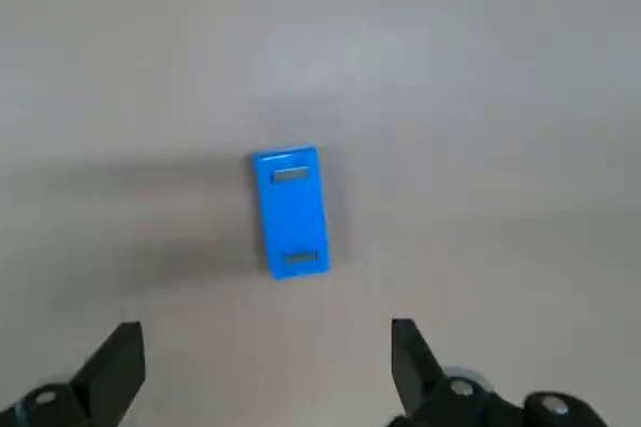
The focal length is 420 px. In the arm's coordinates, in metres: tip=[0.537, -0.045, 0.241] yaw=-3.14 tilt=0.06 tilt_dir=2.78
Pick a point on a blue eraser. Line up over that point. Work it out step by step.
Blue eraser: pixel (292, 212)
Going straight down, the gripper lands at: (272, 205)
Error right in the picture: about 0.017 m
Error up in the picture: about -0.006 m
Picture right, in the arm's axes = (cos(yaw), sin(yaw)) = (cos(-3.14), sin(-3.14)) = (-1.000, -0.002)
Picture up, in the arm's axes = (-sin(yaw), cos(yaw)) = (0.002, -1.000)
Move = error right * picture right + error up * picture up = 0.017 * (-1.000, -0.002) + (-0.006) * (0.002, -1.000) = (-0.017, 0.006) m
Target = tip + move = (0.537, -0.045) + (-0.017, 0.006) = (0.520, -0.039) m
Distance to move = sqrt((-0.017)^2 + 0.006^2) = 0.018 m
Lined up before the move (within 0.02 m)? 0.018 < 0.02, so yes
